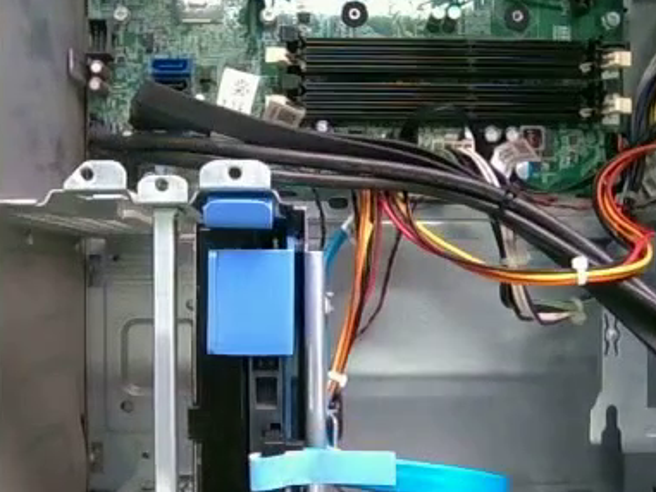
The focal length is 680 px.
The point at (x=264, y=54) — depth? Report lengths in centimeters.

31.1

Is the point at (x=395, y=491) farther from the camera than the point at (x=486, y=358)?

No

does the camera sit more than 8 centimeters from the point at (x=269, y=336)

Yes

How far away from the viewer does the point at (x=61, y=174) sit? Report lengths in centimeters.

27.0

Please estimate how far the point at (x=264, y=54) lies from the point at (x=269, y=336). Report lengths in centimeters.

18.1

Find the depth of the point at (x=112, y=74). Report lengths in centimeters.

30.6

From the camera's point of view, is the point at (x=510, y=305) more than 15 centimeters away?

Yes

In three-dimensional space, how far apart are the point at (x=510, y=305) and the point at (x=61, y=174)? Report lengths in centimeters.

18.8

